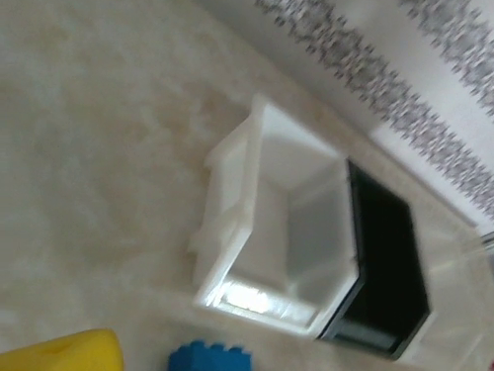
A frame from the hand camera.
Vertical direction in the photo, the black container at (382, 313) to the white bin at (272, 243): up.
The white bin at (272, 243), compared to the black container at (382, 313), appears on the left side in the image.
